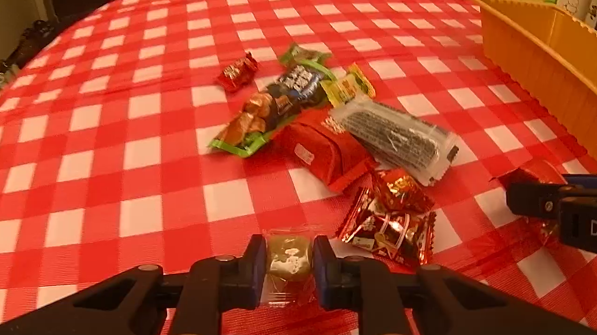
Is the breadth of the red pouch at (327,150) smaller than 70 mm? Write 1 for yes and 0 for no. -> 1
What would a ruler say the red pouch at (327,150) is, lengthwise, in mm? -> 53 mm.
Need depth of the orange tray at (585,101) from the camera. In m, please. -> 0.213 m.
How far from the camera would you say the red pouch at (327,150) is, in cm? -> 20.7 cm.
